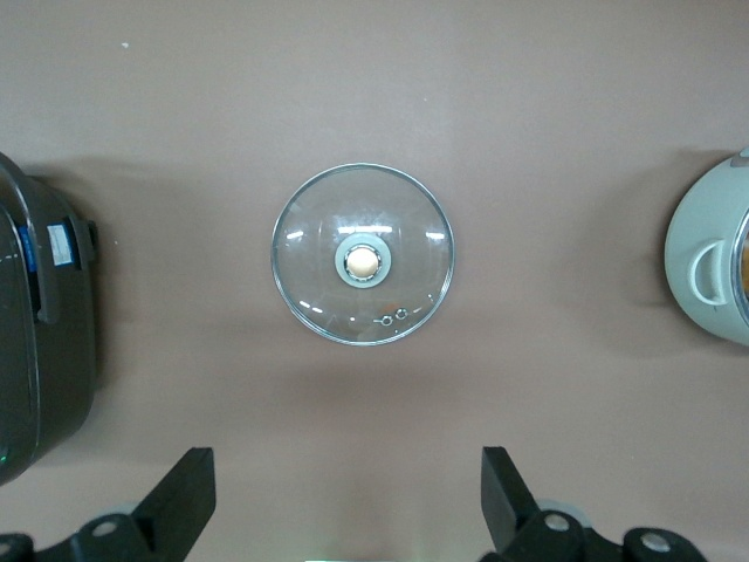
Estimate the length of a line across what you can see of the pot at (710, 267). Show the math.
Actual span ≈ 19.4 cm
Edges: (706, 172), (706, 330)
Apparent span = 330 − 172 = 158 px
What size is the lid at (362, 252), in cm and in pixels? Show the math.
Actual span ≈ 23.8 cm
Edges: (362, 164), (362, 344)
Apparent span = 344 − 164 = 180 px
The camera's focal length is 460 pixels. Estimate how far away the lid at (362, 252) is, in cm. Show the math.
Distance = focal length × actual span / apparent span = 460 × 23.8 / 180 = 60.8 cm
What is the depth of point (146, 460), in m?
0.649
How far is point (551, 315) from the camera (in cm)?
61.3
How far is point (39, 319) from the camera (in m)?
0.479
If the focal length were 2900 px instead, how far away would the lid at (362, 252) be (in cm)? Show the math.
Distance = focal length × actual span / apparent span = 2900 × 23.8 / 180 = 383.4 cm
